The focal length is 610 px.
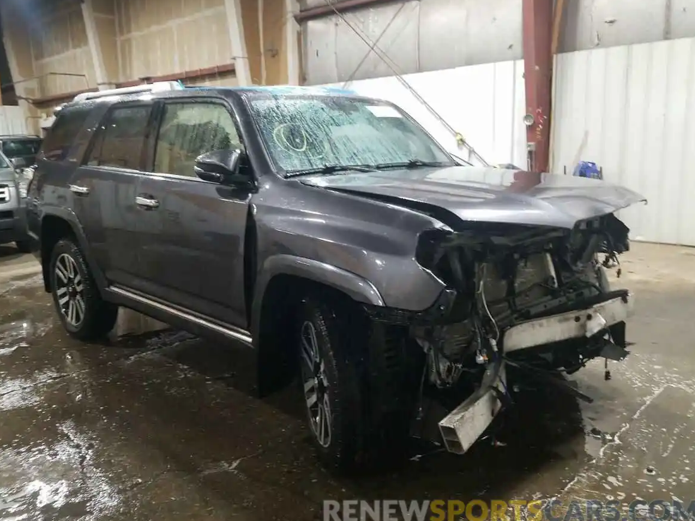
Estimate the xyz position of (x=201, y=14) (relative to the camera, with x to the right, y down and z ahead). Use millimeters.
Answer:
(-3145, -5305, 12976)

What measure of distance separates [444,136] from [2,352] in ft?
22.2

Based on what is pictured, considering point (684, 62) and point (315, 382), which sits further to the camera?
point (684, 62)

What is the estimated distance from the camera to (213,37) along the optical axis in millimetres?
12846

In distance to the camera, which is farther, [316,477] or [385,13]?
[385,13]

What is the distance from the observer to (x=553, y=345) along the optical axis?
2.64 meters

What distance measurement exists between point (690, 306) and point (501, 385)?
11.1 feet

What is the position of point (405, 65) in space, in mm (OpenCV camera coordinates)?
(917, -3113, 9683)

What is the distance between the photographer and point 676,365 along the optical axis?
3.79 meters

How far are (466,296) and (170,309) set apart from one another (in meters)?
1.88

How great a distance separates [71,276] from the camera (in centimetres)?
440

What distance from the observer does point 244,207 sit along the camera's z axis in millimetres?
2859

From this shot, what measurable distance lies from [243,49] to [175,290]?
9319 mm

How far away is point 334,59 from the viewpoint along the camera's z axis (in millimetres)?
10670

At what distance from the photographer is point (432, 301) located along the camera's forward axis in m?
2.13

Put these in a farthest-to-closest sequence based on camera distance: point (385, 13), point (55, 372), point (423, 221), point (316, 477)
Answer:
point (385, 13)
point (55, 372)
point (316, 477)
point (423, 221)

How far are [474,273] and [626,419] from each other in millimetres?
1431

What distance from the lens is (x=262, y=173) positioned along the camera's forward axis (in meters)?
2.85

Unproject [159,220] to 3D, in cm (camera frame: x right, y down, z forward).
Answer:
(-105, -23, 338)

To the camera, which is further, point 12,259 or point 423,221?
point 12,259

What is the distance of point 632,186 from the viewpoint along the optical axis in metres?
7.54

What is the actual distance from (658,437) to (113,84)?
15.7m

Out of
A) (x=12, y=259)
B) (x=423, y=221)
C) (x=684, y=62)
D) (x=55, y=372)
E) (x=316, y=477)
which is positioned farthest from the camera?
(x=12, y=259)
